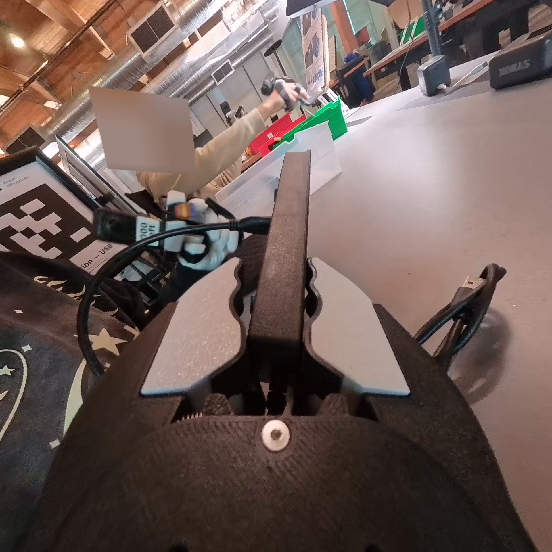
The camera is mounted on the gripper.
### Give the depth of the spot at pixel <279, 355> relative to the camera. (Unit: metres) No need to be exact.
Approximately 0.09 metres.

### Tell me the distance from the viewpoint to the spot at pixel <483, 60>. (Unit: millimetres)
Approximately 522 millimetres.

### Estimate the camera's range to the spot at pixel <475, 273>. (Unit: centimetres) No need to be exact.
Approximately 17 centimetres.

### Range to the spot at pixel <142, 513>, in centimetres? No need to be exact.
Approximately 4 centimetres.

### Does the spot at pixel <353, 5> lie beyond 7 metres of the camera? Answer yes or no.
No.

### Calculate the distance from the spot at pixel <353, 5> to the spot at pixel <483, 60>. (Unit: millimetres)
Approximately 5784 millimetres.

